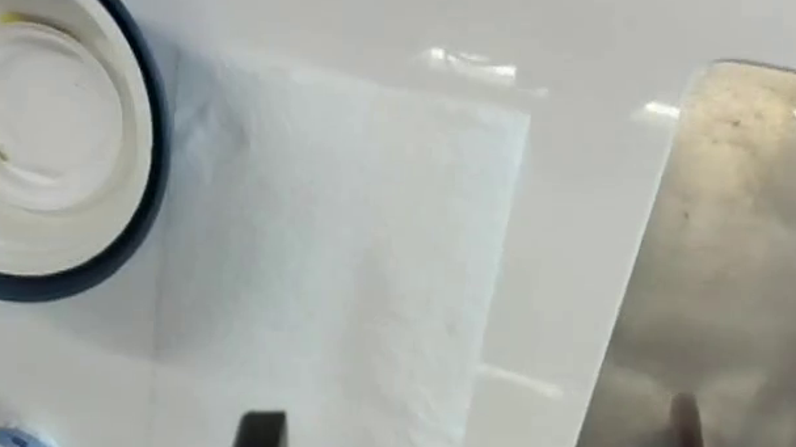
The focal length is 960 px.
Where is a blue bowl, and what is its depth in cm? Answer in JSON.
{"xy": [4, 286], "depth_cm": 48.8}
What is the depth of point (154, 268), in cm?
53.5
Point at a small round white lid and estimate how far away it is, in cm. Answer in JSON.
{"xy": [28, 96], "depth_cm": 50.5}
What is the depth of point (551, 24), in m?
0.450
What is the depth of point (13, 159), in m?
0.518
